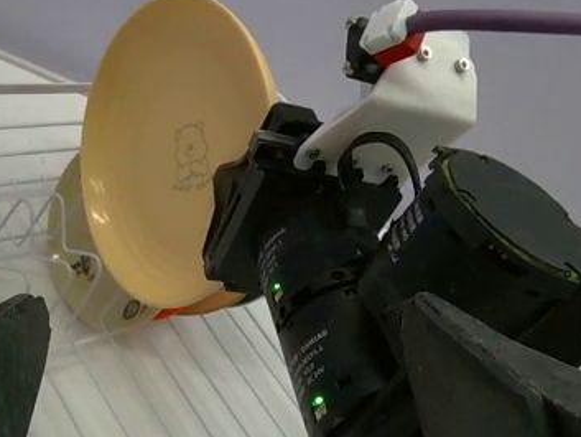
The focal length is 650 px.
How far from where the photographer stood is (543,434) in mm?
84

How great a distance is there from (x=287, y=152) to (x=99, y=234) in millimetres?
203

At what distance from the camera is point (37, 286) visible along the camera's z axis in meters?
0.509

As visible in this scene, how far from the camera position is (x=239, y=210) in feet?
0.960

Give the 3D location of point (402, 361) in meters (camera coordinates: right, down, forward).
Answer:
(0.038, 0.049, 0.219)

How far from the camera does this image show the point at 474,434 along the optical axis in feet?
0.356

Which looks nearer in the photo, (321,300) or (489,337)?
(489,337)

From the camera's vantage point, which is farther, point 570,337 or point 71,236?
point 71,236

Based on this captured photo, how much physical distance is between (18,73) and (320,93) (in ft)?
1.123

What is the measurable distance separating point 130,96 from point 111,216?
8.3cm

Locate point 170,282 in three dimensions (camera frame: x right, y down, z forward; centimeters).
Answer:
(-7.6, 4.1, 40.4)

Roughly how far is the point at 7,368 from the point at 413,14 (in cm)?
19.7

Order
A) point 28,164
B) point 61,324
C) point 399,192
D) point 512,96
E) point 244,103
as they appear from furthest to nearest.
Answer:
point 512,96, point 28,164, point 61,324, point 244,103, point 399,192

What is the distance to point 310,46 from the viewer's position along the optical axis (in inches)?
28.82

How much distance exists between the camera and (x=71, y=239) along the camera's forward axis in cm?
50.3

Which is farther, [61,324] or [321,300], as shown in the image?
[61,324]

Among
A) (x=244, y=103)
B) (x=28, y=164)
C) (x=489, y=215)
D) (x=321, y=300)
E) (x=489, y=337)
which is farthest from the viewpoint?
(x=28, y=164)

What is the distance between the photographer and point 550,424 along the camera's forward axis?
0.082 metres

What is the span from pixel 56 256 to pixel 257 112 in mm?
259

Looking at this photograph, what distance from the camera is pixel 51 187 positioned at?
1.959 ft

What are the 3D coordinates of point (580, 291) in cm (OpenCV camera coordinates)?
(8.3, 2.1, 18.9)

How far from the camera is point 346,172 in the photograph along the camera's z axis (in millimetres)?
281

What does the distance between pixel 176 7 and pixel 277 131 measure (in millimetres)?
154
